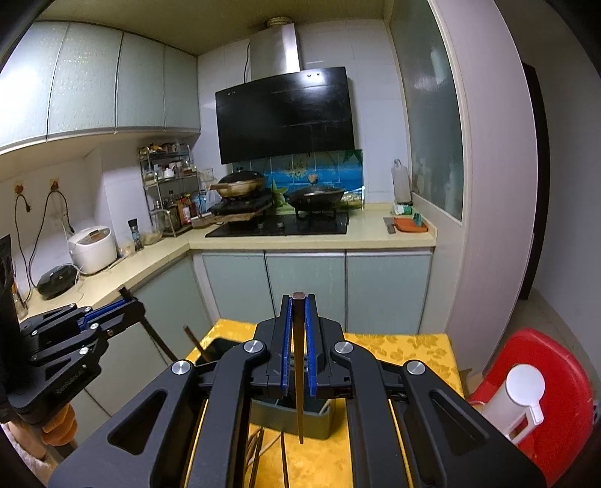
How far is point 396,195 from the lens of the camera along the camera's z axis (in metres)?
1.261

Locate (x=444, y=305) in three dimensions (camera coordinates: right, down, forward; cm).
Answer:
(54.0, 21.9, 71.3)

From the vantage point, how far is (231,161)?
4.518 ft

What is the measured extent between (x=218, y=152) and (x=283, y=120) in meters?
0.577

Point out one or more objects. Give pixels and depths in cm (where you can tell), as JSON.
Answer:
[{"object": "hob", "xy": [278, 227], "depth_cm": 118.4}, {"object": "brown chopstick", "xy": [299, 379]}, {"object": "white jug", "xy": [514, 398]}, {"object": "red stool", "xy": [556, 360]}, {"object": "black container", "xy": [218, 349], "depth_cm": 36.4}]

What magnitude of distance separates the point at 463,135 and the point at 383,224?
2.135ft

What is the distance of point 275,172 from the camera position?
147.2 centimetres

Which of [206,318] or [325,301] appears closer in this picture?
[325,301]

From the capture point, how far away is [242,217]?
113.0 cm

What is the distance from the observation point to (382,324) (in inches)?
41.47

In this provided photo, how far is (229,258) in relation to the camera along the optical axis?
1110mm

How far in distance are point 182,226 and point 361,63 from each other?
1.569m

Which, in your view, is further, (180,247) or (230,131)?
(230,131)

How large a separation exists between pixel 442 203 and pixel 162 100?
1630 millimetres

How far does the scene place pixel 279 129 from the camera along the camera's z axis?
48.81 inches

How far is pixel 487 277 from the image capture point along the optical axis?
577 mm

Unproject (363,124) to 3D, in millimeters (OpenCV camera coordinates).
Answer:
(399, -743, 1237)
